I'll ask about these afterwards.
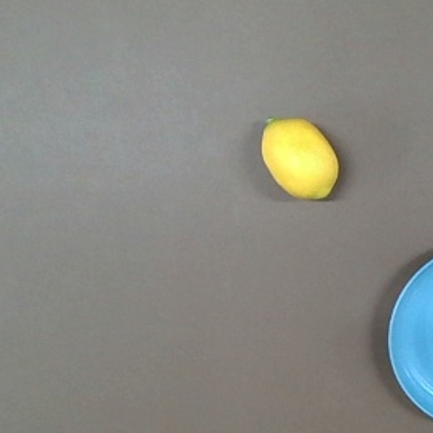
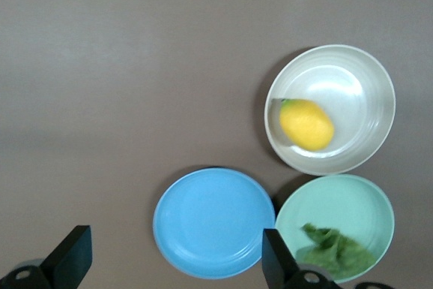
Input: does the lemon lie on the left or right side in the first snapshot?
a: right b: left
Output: a
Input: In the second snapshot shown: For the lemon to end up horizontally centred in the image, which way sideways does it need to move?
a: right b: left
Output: b
